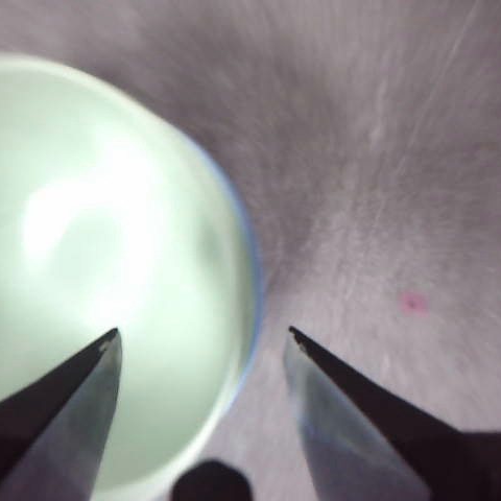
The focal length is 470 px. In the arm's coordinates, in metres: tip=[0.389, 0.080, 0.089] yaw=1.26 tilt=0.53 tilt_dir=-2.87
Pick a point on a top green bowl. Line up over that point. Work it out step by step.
Top green bowl: pixel (40, 260)
Spot straight below the gripper: (232, 328)
Error right in the picture: about -0.095 m
Error up in the picture: about 0.025 m
Picture right, in the arm's axes = (cos(yaw), sin(yaw)) = (cos(1.26), sin(1.26)) = (0.306, 0.952)
Picture up, in the arm's axes = (-sin(yaw), cos(yaw)) = (-0.952, 0.306)
Move = error right * picture right + error up * picture up = -0.095 * (0.306, 0.952) + 0.025 * (-0.952, 0.306) = (-0.053, -0.083) m
Target = tip + move = (0.389, 0.080) + (-0.053, -0.083) = (0.336, -0.003) m
Distance to move = sqrt((-0.053)^2 + (-0.083)^2) = 0.098 m
Lined up already (within 0.02 m)? 0.098 >= 0.02, so no
